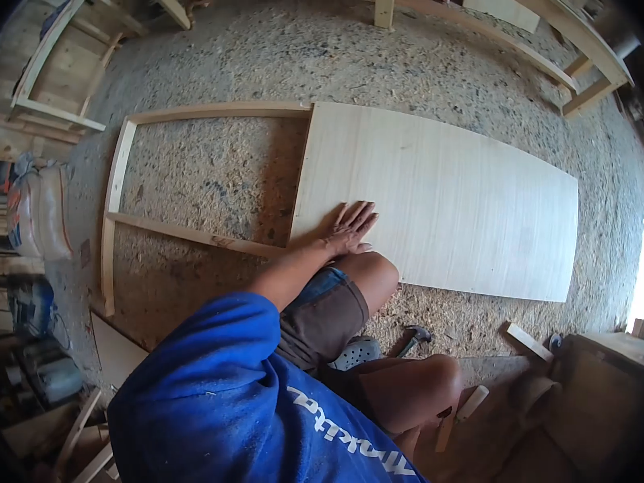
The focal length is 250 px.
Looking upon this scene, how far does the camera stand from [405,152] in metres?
0.628

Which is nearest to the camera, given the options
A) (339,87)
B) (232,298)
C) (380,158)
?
(232,298)

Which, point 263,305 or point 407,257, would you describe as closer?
point 263,305

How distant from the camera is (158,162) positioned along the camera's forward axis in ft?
2.675

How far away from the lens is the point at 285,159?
2.439 ft

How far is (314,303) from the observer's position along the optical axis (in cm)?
46.0

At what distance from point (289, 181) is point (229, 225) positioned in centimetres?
24.3

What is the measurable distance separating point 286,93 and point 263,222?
17.83 inches

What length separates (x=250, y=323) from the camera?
255 millimetres

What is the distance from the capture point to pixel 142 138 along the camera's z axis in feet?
2.697

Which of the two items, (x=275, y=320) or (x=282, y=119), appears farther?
(x=282, y=119)

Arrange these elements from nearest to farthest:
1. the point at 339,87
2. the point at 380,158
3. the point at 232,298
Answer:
the point at 232,298, the point at 380,158, the point at 339,87

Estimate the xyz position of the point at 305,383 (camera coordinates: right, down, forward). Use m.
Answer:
(-0.022, 0.198, 0.304)

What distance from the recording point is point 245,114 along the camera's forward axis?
751 mm

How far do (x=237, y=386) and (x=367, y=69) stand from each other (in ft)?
3.050

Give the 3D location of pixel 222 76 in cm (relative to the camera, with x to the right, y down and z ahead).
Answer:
(-38.8, -65.0, 75.4)

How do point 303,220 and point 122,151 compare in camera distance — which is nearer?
point 303,220

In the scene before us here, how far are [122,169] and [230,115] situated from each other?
57.0cm

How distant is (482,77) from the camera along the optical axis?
0.653 meters

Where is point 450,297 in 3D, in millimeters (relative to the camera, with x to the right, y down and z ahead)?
(410, 180, 698)

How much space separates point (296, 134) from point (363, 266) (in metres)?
0.490

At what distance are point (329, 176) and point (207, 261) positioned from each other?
0.497 meters

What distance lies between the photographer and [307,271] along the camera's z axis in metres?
0.456
